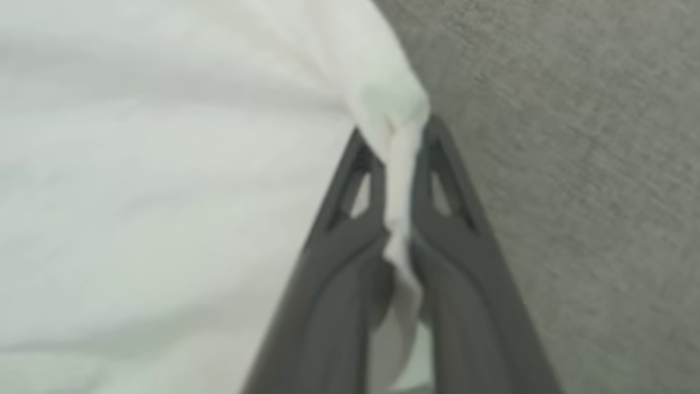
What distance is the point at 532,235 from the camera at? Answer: 161 millimetres
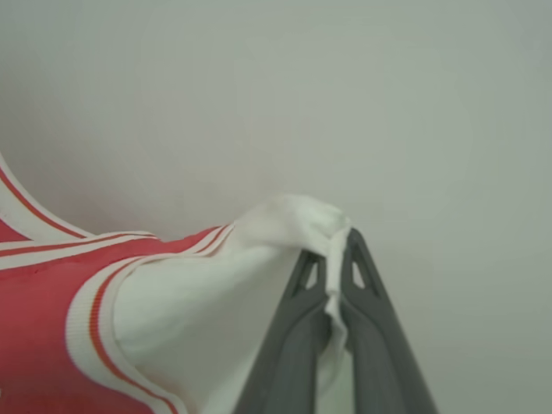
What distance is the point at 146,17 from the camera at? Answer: 282 millimetres
